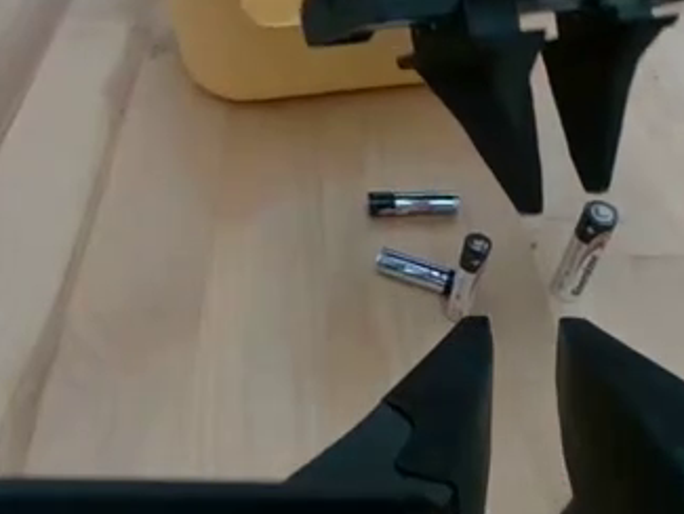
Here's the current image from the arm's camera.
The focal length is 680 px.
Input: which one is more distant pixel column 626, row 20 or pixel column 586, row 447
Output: pixel column 626, row 20
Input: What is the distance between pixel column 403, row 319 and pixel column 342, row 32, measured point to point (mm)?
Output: around 115 millimeters
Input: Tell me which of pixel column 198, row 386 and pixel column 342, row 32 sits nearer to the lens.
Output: pixel column 342, row 32
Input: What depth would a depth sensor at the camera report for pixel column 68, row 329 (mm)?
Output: around 260 millimeters
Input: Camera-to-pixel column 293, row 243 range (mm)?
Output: around 293 millimeters
